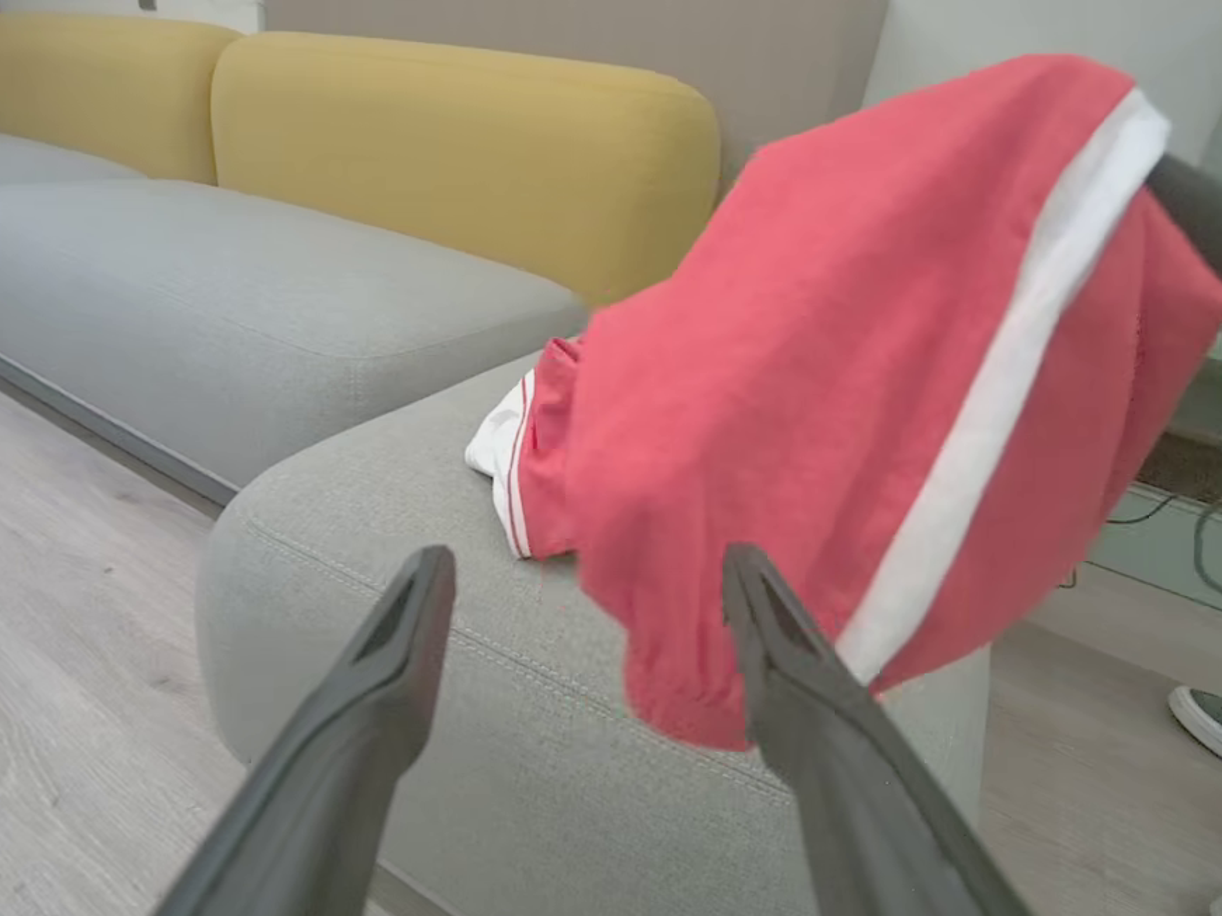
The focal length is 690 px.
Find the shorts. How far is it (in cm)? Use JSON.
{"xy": [835, 380], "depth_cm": 16.5}
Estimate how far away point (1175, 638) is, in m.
1.11
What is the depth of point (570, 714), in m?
0.38
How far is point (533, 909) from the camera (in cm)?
42.3
